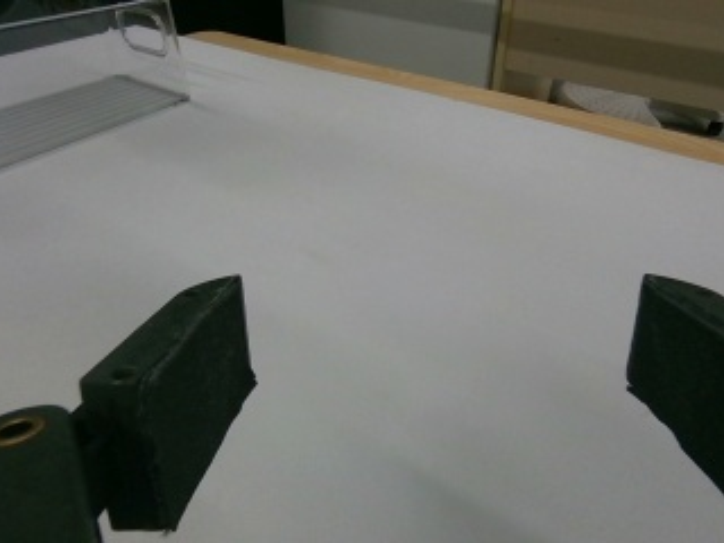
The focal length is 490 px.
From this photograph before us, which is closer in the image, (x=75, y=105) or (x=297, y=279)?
(x=297, y=279)

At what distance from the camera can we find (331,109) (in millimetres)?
372

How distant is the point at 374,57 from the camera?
5.171ft

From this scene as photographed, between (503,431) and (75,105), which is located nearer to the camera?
(503,431)

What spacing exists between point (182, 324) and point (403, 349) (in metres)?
0.12

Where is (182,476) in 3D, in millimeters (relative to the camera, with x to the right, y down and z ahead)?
(-27, 31, 76)

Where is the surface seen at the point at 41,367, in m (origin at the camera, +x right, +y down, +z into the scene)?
(-0.117, 0.035, 0.188)

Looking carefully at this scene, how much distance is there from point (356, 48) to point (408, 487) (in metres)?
1.65

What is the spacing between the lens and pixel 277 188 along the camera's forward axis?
283 millimetres

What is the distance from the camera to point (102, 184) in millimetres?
292

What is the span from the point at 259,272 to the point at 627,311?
16.1 centimetres

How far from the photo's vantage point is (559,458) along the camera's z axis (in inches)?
5.90

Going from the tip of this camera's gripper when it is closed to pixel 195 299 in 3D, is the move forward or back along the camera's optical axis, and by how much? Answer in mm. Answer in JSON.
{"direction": "back", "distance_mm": 23}

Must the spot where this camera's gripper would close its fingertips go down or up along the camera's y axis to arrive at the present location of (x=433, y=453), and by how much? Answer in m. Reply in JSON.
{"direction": "down", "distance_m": 0.051}

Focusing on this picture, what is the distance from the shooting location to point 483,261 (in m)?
0.23

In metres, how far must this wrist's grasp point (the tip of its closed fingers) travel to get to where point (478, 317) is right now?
0.09

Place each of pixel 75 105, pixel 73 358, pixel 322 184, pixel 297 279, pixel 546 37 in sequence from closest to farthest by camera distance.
1. pixel 73 358
2. pixel 297 279
3. pixel 322 184
4. pixel 75 105
5. pixel 546 37

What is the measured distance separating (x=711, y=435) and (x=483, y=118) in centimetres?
31.5

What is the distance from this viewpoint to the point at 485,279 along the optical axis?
0.714 ft

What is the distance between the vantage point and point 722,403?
70 mm

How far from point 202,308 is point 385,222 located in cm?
17.8

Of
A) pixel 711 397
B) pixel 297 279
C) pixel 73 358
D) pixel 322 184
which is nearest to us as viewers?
pixel 711 397

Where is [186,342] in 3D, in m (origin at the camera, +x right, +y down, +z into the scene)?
(-0.026, 0.011, 0.076)

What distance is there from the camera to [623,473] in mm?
145

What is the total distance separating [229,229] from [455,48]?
133.9 centimetres

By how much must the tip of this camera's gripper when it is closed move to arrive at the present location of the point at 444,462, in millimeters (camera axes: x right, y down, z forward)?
(9, 53, 40)
